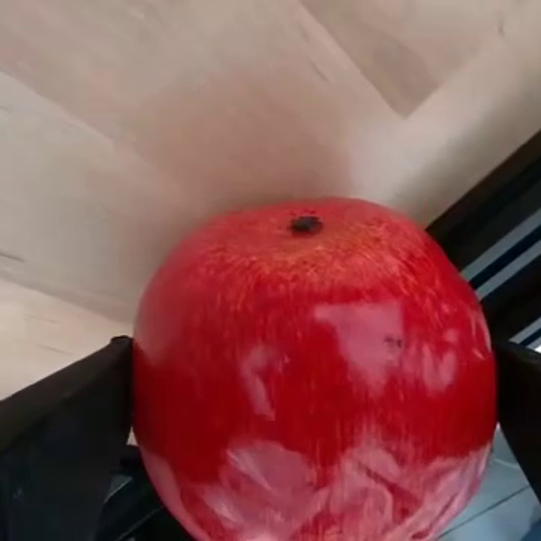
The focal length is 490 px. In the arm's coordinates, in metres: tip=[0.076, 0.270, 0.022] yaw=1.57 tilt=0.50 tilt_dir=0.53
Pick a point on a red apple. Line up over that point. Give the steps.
Red apple: at (314, 374)
Going straight down, the gripper lands at: (319, 356)
Offset right in the picture ≈ -0.009 m
Offset up in the picture ≈ 0.025 m (measured in the arm's xy plane; from this camera angle, the point appears below the landing spot)
Picture right, in the arm's axes = (cos(yaw), sin(yaw)) = (cos(1.57), sin(1.57)) = (0.001, 1.000)
Picture up, in the arm's axes = (-sin(yaw), cos(yaw)) = (-1.000, 0.001)
Move = offset right · picture right + offset up · picture up = -0.009 · (0.001, 1.000) + 0.025 · (-1.000, 0.001) = (-0.025, -0.009) m
Goal = tip + move = (0.076, 0.270) + (-0.025, -0.009) = (0.051, 0.261) m
Distance to move = √((-0.025)² + (-0.009)²) = 0.027 m
Lined up already (within 0.02 m)? 0.027 ≥ 0.02, so no
